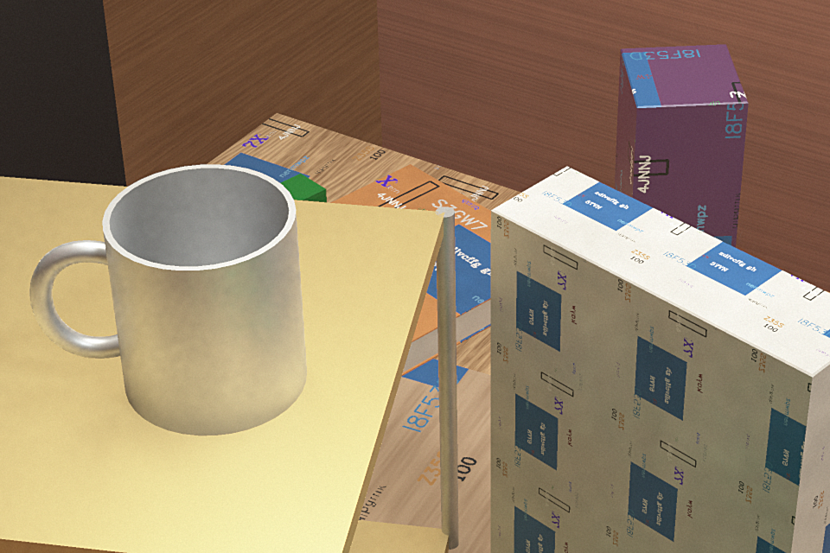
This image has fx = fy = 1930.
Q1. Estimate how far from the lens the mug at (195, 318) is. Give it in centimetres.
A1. Roughly 82.4 centimeters.

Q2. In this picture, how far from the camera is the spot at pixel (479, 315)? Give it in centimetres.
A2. Estimated at 130.3 centimeters.

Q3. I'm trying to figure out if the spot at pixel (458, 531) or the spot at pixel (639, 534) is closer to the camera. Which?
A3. The spot at pixel (639, 534) is closest.

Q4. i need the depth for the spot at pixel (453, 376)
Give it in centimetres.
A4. Looks like 106.3 centimeters.

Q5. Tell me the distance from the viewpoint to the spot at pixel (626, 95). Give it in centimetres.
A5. Somewhere near 119.8 centimeters.

